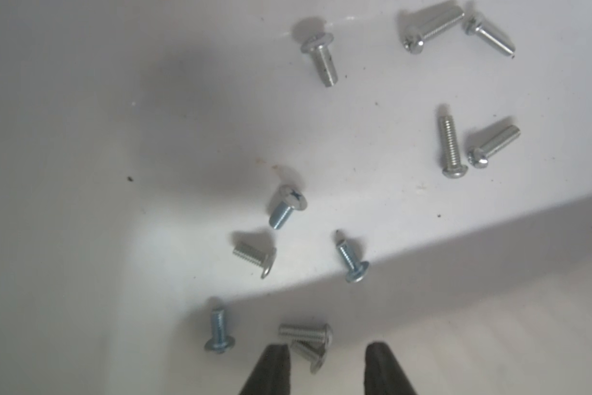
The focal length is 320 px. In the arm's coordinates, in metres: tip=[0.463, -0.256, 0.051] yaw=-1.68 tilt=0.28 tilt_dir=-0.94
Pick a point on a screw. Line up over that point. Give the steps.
Screw: at (414, 34)
Going straight down, the gripper lands at: (314, 286)
Offset right in the picture ≈ 0.035 m
Offset up in the picture ≈ 0.088 m
Picture right, in the arm's axes = (cos(yaw), sin(yaw)) = (cos(-1.68), sin(-1.68)) = (-0.109, -0.994)
Picture up, in the arm's axes = (-sin(yaw), cos(yaw)) = (0.994, -0.109)
Move = offset right × picture right + offset up × picture up = 0.035 × (-0.109, -0.994) + 0.088 × (0.994, -0.109) = (0.084, -0.044) m
Target = tip + move = (0.463, -0.256) + (0.084, -0.044) = (0.547, -0.300) m
Length of the move = √(0.084² + (-0.044)²) = 0.095 m
Lined up to begin with (within 0.02 m)? 0.095 ≥ 0.02, so no
